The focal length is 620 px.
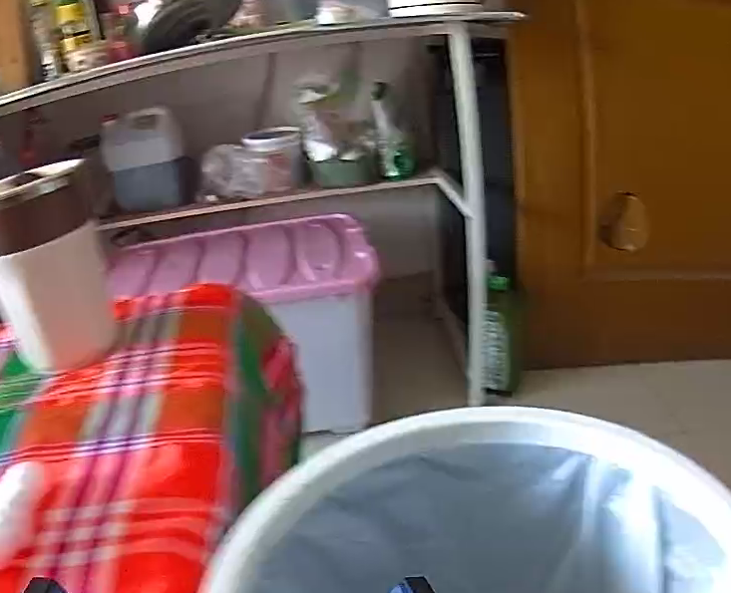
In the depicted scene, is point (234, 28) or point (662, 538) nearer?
point (662, 538)

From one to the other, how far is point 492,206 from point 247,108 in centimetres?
57.1

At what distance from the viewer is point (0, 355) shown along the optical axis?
417mm

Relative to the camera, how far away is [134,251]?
121.5 cm

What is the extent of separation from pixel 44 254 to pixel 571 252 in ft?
3.417

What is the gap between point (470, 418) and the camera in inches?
11.98

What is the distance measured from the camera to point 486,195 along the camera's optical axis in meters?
1.210

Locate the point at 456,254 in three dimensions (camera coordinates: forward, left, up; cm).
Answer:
(136.9, -20.4, 9.7)

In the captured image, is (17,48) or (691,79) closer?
(691,79)

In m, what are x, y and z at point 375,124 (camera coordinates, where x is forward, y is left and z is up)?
(1.238, -0.032, 0.356)

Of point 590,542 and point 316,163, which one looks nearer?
point 590,542

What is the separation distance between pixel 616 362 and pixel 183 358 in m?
1.121

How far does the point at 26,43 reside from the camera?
3.784 feet

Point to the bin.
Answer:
(576,581)

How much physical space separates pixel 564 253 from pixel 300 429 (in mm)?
844

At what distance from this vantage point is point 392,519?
0.296 metres

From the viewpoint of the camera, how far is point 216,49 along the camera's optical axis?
2.934 ft

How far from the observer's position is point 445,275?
1.456 meters
